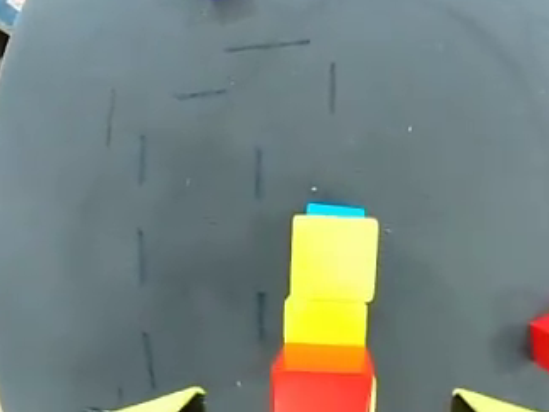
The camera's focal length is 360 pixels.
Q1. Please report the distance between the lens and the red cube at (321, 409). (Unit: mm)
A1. 91 mm from the camera.

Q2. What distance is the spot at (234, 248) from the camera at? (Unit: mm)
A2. Roughly 221 mm.

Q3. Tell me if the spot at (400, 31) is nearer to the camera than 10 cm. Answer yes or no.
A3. no

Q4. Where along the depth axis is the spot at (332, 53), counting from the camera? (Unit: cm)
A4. 22.3 cm, roughly.

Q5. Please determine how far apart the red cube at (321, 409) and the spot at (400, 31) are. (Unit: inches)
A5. I get 9.2 in.

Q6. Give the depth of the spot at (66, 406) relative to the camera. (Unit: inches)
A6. The depth is 9.3 in.

